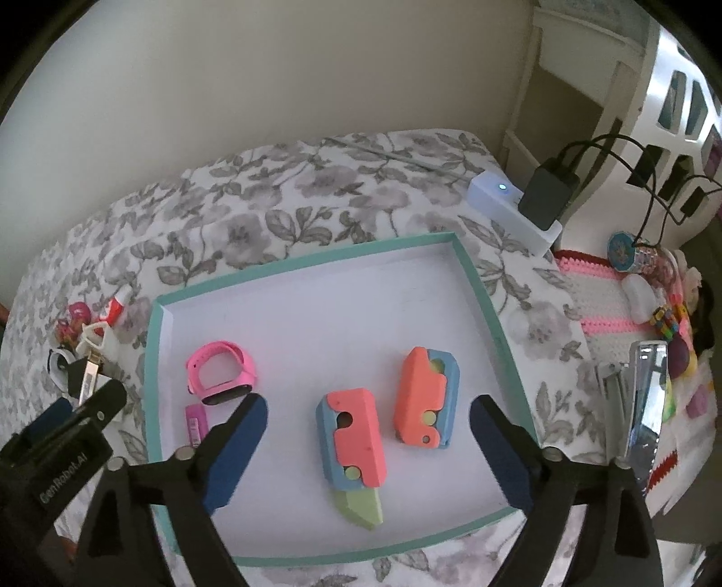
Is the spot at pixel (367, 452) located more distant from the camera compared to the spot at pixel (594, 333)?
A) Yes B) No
B
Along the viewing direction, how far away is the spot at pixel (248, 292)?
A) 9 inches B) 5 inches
A
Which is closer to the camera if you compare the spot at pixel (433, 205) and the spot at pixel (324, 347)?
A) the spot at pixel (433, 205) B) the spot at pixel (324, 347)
B
